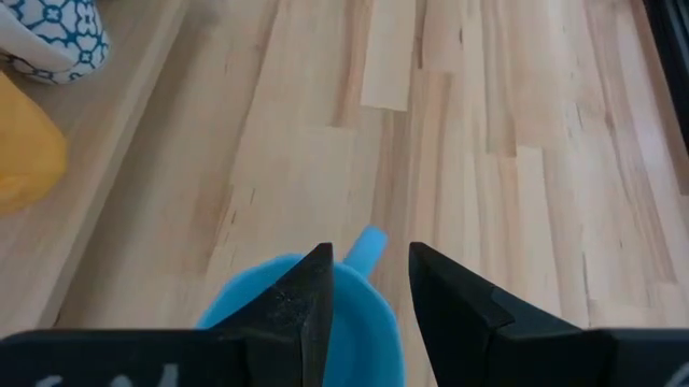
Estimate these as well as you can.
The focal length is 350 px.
Operator: how far from the blue mug at x=54, y=37 are the gripper tips right now
a: 24.4 centimetres
b: 36.2 centimetres
Robot: a
Operator: After a 30 centimetres push forward along its pointing axis, is the end effector still shy of the handle at x=23, y=43?
a: Yes
b: No
Robot: b
Operator: What left-right and up-down translation of the end effector aligns it with the handle at x=23, y=43, leaving depth alone?
a: 20.0 centimetres left, 6.9 centimetres up
b: 20.0 centimetres right, 6.9 centimetres down
c: 20.0 centimetres left, 6.9 centimetres down
d: 20.0 centimetres right, 6.9 centimetres up
Robot: a
